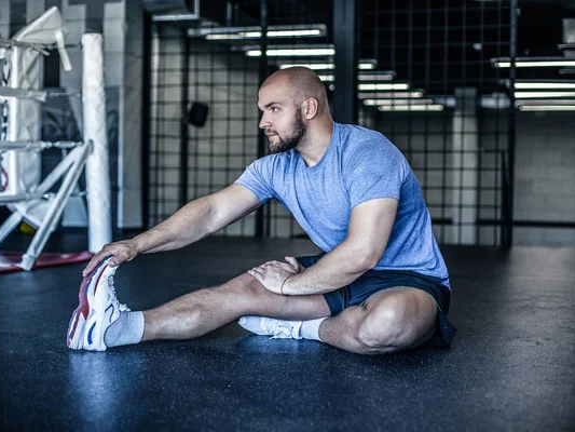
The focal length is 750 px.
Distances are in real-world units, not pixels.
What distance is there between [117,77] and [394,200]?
587 centimetres

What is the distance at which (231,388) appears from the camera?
1710mm

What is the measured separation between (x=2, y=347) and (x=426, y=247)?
4.17 ft

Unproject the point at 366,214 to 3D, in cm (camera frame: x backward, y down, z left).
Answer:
(-198, 0, -21)

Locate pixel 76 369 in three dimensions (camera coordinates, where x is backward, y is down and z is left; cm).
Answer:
(-188, 38, 53)

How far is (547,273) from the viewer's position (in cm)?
455

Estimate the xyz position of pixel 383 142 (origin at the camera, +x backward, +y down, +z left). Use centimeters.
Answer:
(-213, -21, -27)

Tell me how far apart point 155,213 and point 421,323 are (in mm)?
6408

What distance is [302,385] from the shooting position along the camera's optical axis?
175 cm

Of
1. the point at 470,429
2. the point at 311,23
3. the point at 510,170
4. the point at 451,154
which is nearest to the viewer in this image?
the point at 470,429

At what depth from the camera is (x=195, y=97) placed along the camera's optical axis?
9235 millimetres

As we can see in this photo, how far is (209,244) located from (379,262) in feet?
14.1

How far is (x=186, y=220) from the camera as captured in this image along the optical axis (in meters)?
2.24

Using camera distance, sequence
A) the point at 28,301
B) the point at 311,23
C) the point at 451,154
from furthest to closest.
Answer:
the point at 451,154 → the point at 311,23 → the point at 28,301

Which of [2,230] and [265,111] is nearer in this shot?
[265,111]

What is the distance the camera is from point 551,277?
14.3 feet

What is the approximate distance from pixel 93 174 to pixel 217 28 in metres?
3.87

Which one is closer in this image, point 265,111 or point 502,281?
point 265,111

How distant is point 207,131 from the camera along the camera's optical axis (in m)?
9.95

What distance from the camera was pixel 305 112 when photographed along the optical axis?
7.08ft

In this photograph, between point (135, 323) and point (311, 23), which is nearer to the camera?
point (135, 323)

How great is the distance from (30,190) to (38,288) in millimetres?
1142

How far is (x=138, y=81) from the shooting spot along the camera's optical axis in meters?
7.67
